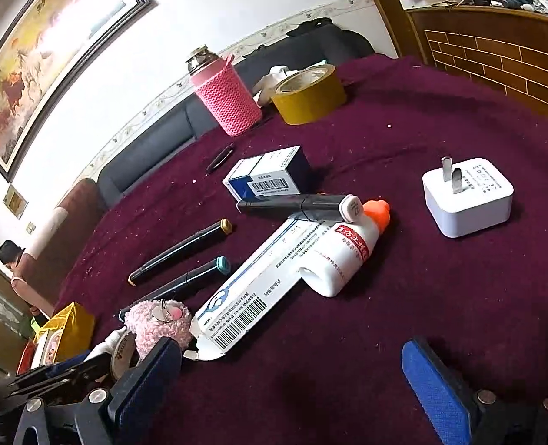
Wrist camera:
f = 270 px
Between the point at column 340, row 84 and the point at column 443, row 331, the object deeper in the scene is the point at column 340, row 84.
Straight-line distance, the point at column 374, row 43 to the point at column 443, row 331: 170 cm.
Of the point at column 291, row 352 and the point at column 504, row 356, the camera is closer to the point at column 504, row 356.
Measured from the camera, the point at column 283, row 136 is 35 cm away.
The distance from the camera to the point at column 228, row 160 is 40 cm.
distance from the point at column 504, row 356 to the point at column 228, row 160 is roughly 40 cm
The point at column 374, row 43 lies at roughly 126 cm from the camera.
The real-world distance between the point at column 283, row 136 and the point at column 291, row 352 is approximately 29 cm.
